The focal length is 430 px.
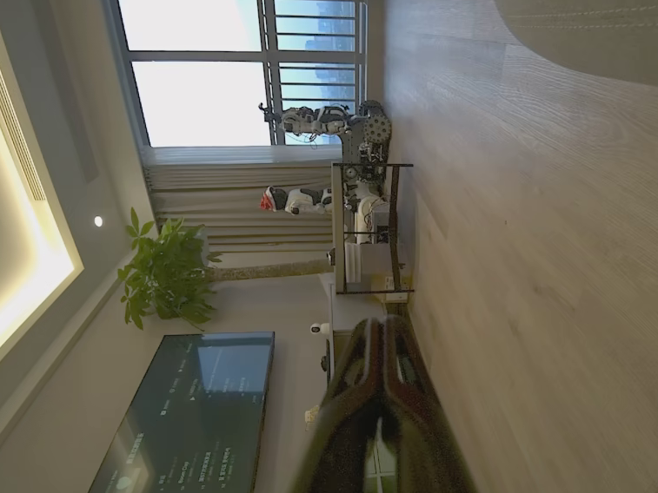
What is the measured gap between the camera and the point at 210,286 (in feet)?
12.318

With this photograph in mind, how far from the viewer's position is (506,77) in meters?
1.122

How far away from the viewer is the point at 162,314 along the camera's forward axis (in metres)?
3.562

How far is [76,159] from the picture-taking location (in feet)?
11.905

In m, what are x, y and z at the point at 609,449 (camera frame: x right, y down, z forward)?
(0.512, 0.372, 0.720)

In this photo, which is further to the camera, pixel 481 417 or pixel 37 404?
pixel 37 404

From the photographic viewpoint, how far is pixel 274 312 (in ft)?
11.018

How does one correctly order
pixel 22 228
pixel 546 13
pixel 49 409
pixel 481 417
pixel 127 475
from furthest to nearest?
1. pixel 22 228
2. pixel 49 409
3. pixel 127 475
4. pixel 481 417
5. pixel 546 13

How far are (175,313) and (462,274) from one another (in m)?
2.645

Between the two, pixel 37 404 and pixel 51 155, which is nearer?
pixel 37 404

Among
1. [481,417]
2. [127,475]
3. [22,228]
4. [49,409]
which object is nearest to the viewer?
[481,417]

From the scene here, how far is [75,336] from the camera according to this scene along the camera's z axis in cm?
340.8

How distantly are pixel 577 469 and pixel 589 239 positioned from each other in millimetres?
490

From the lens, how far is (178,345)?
10.134 feet

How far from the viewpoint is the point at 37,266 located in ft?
11.292

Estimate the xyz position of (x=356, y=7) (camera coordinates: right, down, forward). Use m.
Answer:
(0.228, -1.909, 3.484)

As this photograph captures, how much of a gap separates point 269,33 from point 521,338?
3351 millimetres

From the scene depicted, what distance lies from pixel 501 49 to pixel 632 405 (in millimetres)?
937

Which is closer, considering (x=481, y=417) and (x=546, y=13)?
(x=546, y=13)

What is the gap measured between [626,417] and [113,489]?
8.079ft

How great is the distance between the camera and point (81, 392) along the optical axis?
9.756 ft

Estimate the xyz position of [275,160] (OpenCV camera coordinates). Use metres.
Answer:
(-0.444, -0.736, 3.800)

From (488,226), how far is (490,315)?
0.281 m
